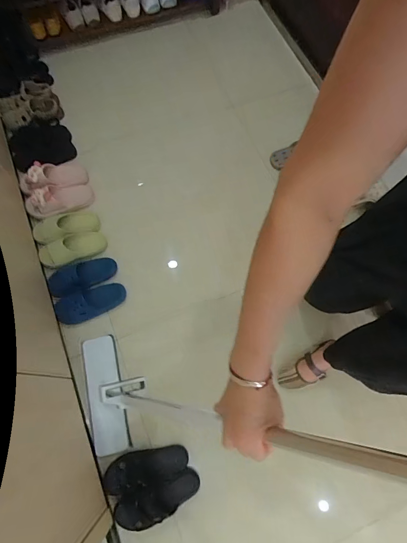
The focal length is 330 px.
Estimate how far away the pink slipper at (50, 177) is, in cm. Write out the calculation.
Edges: (19, 182), (86, 170)
True span parallel to the image plane ≈ 26.0 cm
Span in the image = √((86 − 19)² + (182 − 170)²) = 68 px
Depth = focal length × true span ÷ span in the image = 330 × 26.0 ÷ 68 = 126.2 cm
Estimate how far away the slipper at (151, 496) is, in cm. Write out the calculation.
Edges: (115, 521), (200, 479)
True span parallel to the image plane ≈ 27.0 cm
Span in the image = √((200 − 115)² + (521 − 479)²) = 95 px
Depth = focal length × true span ÷ span in the image = 330 × 27.0 ÷ 95 = 93.8 cm
